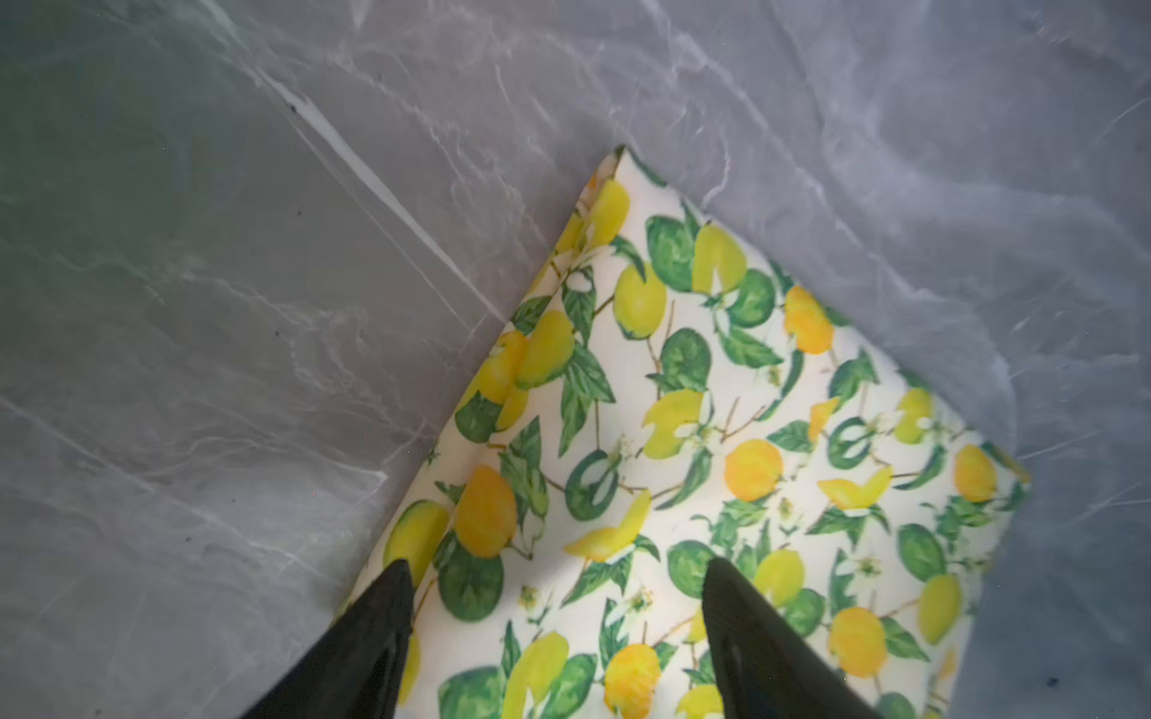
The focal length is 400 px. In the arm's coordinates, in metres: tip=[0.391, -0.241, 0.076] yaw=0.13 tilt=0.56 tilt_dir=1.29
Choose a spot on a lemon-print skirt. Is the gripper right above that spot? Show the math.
Lemon-print skirt: pixel (685, 420)
Spot straight below the gripper: (546, 544)
Error right in the picture ~ 0.048 m
Error up in the picture ~ 0.031 m
Picture right, in the arm's axes = (cos(yaw), sin(yaw)) = (cos(0.13), sin(0.13)) = (0.992, 0.130)
Picture up, in the arm's axes = (-sin(yaw), cos(yaw)) = (-0.130, 0.992)
Move = error right * picture right + error up * picture up = 0.048 * (0.992, 0.130) + 0.031 * (-0.130, 0.992) = (0.044, 0.037) m
Target = tip + move = (0.391, -0.241) + (0.044, 0.037) = (0.435, -0.204) m
Length of the move = sqrt(0.044**2 + 0.037**2) = 0.057 m
Lined up (within 0.02 m)? 0.057 >= 0.02, so no
